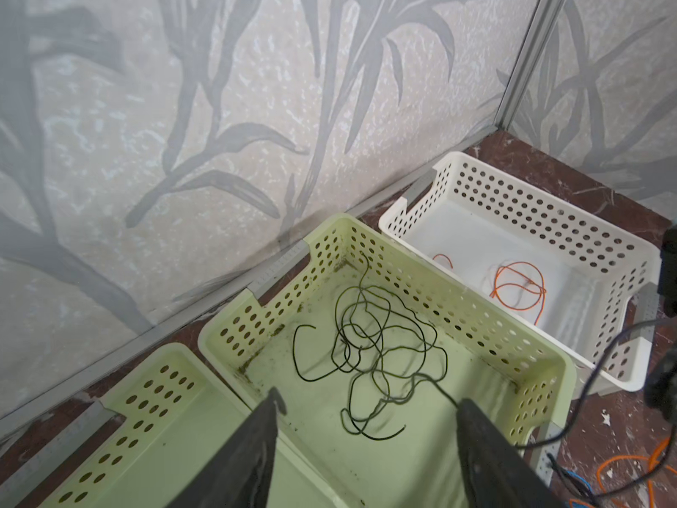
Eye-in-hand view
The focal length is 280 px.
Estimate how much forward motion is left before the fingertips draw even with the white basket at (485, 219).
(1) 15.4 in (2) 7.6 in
(1) 15.4 in

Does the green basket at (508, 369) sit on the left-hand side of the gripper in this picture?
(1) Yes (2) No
(2) No

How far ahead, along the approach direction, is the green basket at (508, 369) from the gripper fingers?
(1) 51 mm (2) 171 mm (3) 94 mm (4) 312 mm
(2) 171 mm

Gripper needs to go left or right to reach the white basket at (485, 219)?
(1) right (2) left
(1) right

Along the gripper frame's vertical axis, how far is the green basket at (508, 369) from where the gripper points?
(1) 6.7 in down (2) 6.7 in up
(1) 6.7 in down

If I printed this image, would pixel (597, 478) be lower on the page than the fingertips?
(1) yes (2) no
(1) yes

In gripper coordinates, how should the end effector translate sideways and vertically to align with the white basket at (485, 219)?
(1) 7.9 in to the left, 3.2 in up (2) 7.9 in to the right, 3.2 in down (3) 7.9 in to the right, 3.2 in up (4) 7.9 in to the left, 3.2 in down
(2) 7.9 in to the right, 3.2 in down

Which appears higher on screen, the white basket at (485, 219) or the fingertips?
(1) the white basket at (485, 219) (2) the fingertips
(1) the white basket at (485, 219)

